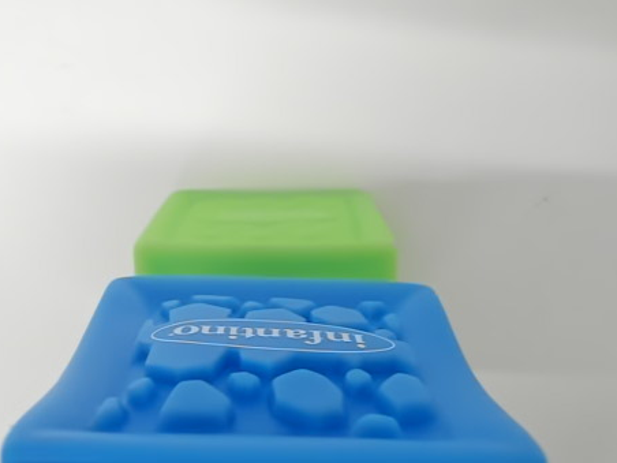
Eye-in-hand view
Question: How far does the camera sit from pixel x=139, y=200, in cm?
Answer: Maybe 19.2 cm.

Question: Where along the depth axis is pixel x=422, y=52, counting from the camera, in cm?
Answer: The camera is 18.6 cm from pixel x=422, y=52.

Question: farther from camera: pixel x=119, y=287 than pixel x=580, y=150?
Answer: no

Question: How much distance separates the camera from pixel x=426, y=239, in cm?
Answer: The depth is 19.8 cm.

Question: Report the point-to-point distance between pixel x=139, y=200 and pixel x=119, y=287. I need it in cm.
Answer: 9.0 cm or so.

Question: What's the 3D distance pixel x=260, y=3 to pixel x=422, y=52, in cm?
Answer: ~4.4 cm

